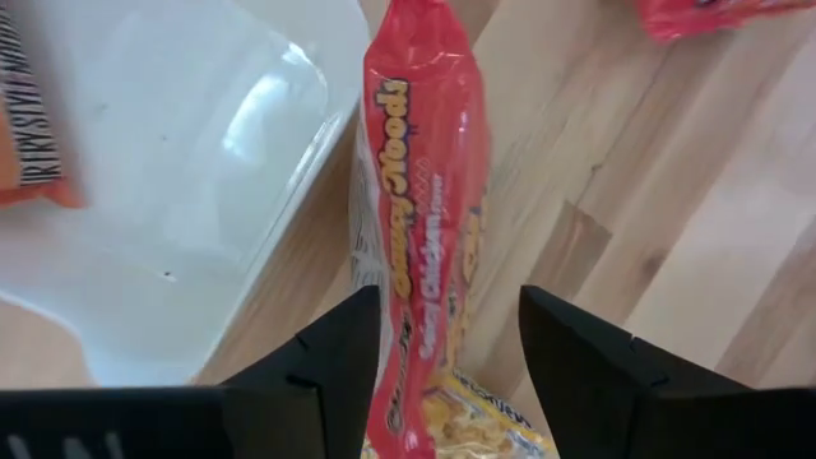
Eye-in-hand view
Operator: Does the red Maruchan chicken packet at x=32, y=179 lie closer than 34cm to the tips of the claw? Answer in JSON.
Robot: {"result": true}
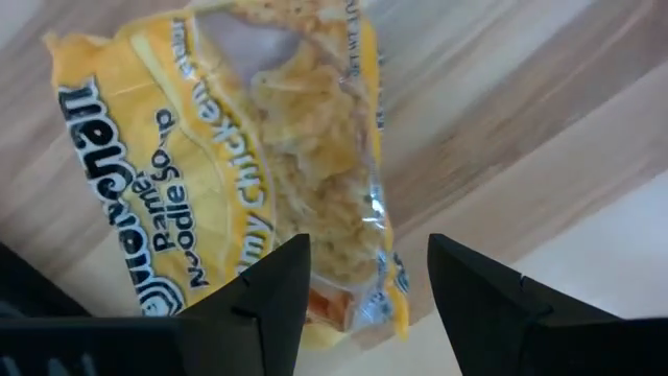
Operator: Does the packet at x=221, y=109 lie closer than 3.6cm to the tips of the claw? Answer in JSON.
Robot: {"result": false}
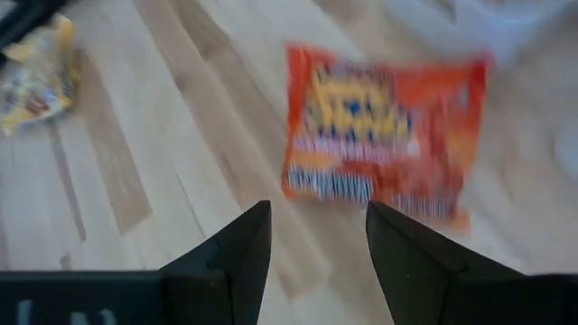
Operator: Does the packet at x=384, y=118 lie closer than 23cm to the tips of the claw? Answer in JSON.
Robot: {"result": true}
